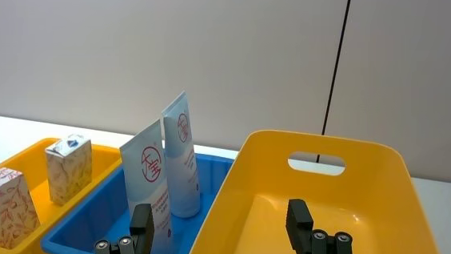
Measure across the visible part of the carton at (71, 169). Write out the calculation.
Physical span ≈ 6.3 cm
Endpoints: (47, 172), (91, 167)
Span in pixels = √((91 - 47)² + (172 - 167)²) = 44 px
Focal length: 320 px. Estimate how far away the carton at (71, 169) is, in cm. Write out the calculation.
Depth = focal length × physical span / span in pixels = 320 × 6.3 / 44 = 45.8 cm
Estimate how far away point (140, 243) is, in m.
0.16
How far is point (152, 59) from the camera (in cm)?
61.1
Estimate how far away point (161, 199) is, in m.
0.35
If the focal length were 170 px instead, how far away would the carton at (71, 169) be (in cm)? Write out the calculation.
Depth = focal length × physical span / span in pixels = 170 × 6.3 / 44 = 24.3 cm
